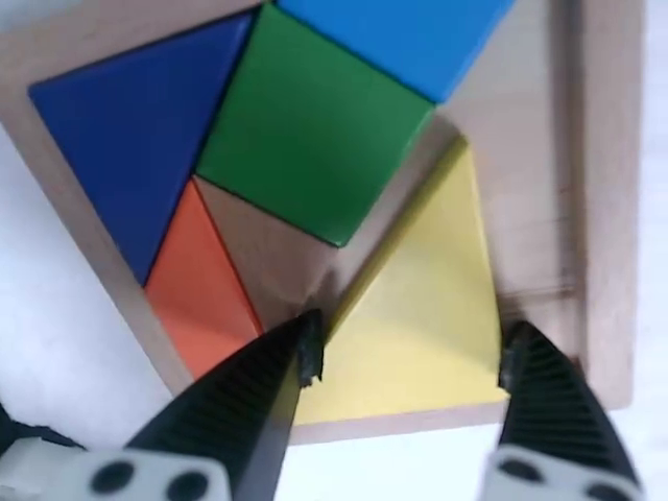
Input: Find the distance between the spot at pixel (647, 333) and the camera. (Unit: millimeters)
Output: Approx. 114 millimeters.
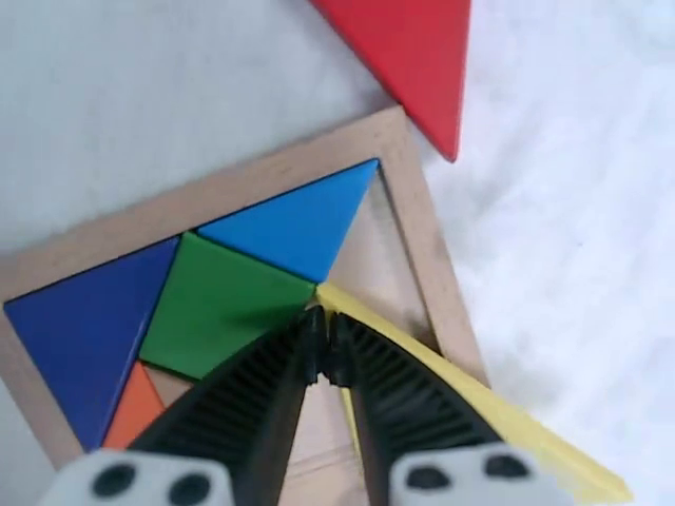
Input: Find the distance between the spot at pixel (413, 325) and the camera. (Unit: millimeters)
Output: Approx. 133 millimeters.
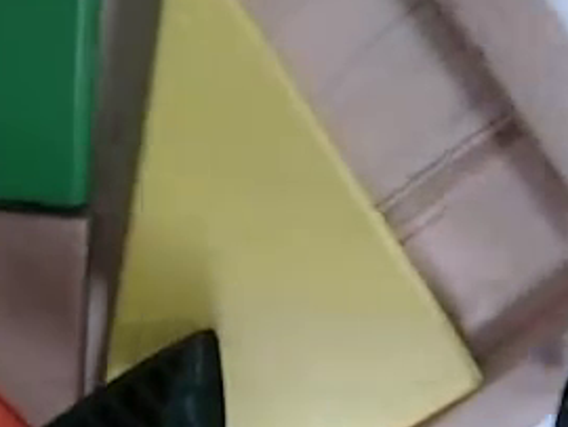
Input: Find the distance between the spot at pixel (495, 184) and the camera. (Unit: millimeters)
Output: Approx. 125 millimeters.
